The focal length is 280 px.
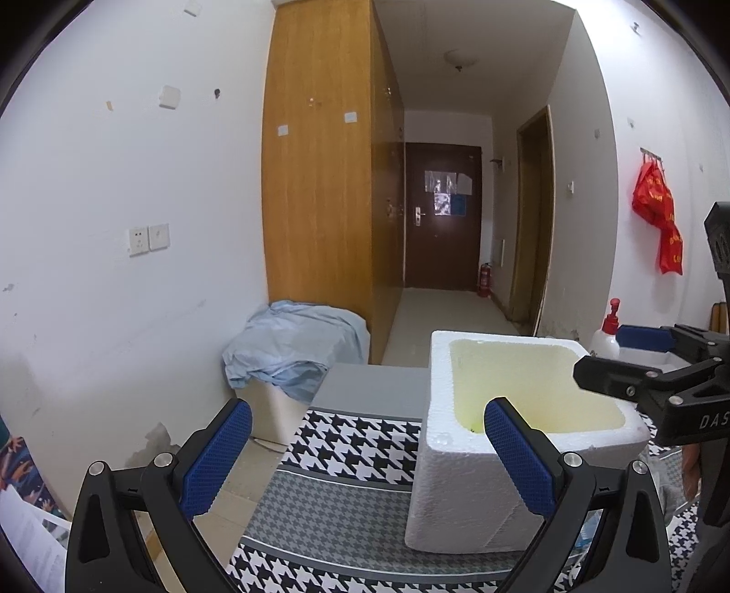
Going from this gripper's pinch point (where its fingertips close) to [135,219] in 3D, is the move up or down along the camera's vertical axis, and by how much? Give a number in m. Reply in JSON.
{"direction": "up", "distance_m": 0.335}

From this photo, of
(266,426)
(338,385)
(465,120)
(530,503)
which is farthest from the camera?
(465,120)

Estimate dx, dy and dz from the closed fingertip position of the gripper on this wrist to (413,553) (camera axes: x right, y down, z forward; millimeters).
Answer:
(44, 192, 65)

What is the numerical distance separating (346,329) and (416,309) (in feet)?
6.228

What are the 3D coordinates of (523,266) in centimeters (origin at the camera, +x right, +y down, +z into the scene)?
(156.8, -50.5, 247.7)

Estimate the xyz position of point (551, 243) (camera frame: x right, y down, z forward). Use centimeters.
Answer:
(138.2, -55.1, 172.2)

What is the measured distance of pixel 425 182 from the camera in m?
3.380

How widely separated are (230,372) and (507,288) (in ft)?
9.104

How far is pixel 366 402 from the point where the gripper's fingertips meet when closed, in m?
0.324

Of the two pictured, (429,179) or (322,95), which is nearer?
(322,95)

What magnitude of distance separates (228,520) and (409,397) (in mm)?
967

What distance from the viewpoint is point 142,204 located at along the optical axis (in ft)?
2.036

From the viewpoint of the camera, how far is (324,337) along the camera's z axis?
1199mm

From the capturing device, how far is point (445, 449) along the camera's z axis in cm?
14.1

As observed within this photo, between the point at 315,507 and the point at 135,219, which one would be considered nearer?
the point at 315,507

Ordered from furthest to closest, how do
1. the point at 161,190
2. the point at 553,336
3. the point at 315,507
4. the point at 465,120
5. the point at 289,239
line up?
1. the point at 465,120
2. the point at 553,336
3. the point at 289,239
4. the point at 161,190
5. the point at 315,507

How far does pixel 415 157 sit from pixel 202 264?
3279 mm

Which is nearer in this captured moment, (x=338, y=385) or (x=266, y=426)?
(x=338, y=385)

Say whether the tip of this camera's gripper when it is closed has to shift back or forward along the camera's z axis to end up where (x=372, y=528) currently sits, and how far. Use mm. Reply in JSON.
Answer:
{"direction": "forward", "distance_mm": 97}

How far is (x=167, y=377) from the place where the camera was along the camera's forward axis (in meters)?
0.800

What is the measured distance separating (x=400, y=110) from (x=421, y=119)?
787mm

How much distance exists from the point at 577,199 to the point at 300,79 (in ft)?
5.791

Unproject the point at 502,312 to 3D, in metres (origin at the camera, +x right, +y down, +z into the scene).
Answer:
(1.542, -0.048, 2.943)

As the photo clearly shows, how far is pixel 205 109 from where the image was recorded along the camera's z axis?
2.486 ft

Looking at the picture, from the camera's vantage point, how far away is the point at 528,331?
2.412 metres

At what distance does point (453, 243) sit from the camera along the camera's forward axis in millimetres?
3587

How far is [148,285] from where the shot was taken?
707 millimetres
